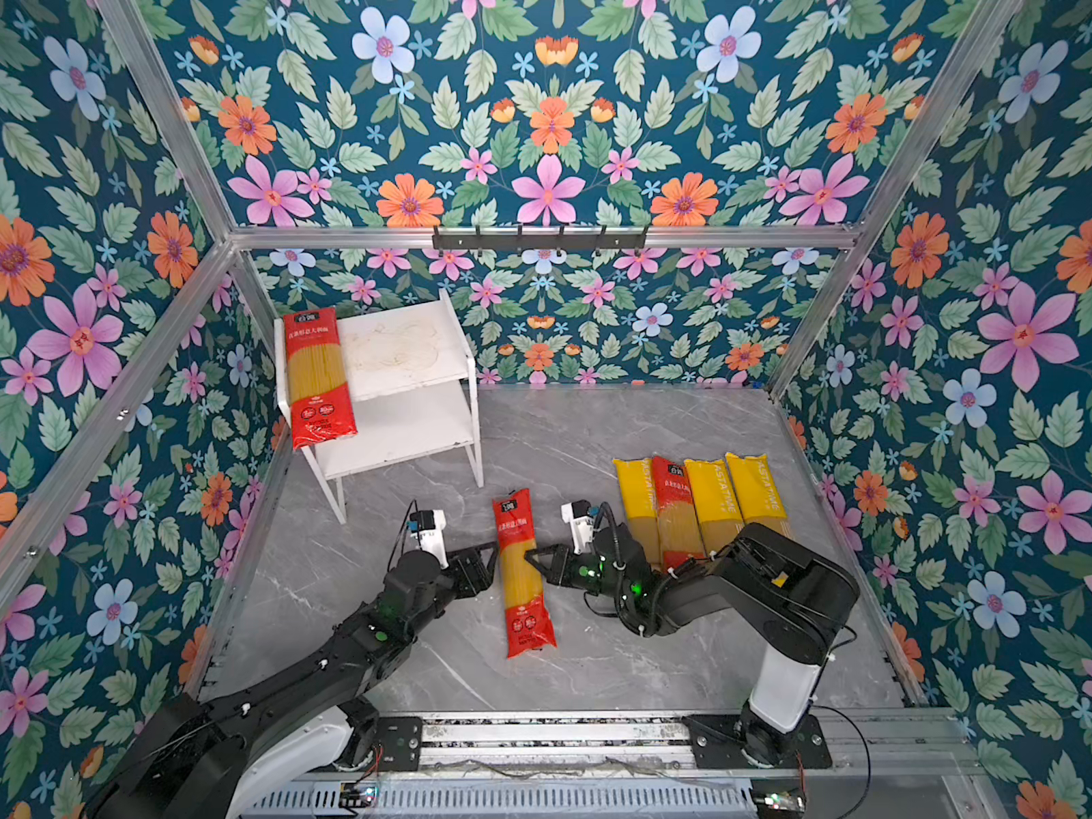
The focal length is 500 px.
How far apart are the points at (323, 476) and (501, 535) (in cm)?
33.6
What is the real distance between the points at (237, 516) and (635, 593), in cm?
80.7
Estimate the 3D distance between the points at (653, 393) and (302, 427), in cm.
84.6
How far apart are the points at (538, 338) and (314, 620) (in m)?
0.74
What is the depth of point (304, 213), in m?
0.93
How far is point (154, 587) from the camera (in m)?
0.80
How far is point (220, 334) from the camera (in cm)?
96.8
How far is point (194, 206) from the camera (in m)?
0.88
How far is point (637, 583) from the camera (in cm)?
74.3
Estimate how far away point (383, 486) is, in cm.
105.8
